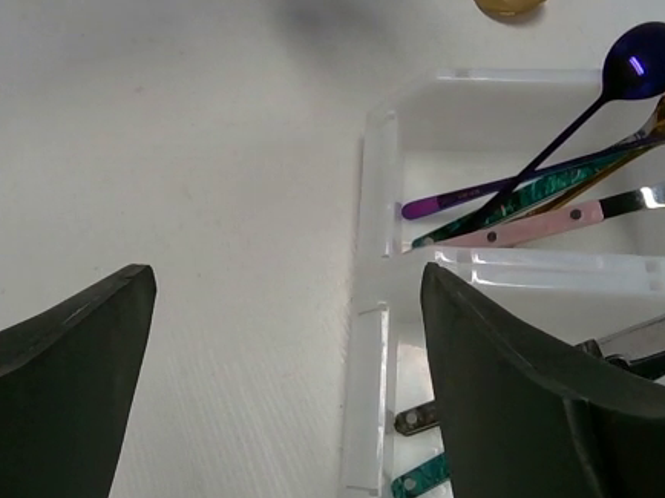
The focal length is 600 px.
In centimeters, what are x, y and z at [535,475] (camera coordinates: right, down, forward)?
(2.6, 2.9, 8.0)

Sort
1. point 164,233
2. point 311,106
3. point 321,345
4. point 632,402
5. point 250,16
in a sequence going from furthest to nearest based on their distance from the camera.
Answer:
point 250,16 → point 311,106 → point 164,233 → point 321,345 → point 632,402

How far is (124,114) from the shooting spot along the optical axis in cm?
44.4

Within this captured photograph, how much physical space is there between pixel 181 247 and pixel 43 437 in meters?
0.32

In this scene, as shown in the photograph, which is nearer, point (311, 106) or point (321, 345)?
point (321, 345)

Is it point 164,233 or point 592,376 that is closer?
point 592,376

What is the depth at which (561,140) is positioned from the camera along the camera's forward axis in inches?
13.47

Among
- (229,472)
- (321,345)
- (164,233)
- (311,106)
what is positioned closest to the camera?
(229,472)

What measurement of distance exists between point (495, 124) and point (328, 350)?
0.17 meters

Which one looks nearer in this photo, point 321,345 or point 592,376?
point 592,376

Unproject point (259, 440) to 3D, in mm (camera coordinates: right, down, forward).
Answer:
(-42, 111, 352)

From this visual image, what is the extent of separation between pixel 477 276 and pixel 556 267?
0.04 metres

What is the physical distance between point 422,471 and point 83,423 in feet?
0.82

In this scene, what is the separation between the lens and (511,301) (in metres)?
0.30

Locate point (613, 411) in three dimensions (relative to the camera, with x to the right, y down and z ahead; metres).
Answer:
(0.029, 0.017, 0.064)

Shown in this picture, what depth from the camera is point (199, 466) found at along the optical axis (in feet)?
1.15

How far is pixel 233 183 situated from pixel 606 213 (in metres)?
0.23

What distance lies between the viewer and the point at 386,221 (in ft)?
1.15

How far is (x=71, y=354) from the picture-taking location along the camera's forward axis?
0.10 m

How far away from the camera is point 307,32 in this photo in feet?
1.50

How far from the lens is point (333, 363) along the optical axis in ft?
1.20

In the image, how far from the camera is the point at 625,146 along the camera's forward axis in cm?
32.5

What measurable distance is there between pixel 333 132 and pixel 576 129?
16.2cm
